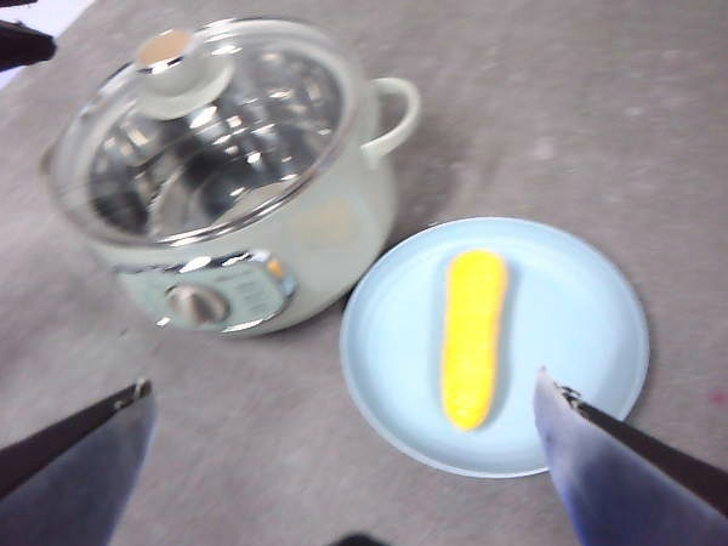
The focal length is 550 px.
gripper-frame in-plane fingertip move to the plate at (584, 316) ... 0.166 m right, 0.085 m down
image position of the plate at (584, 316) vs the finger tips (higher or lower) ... higher
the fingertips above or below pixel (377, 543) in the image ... above
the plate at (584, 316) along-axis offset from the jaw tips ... 0.238 m
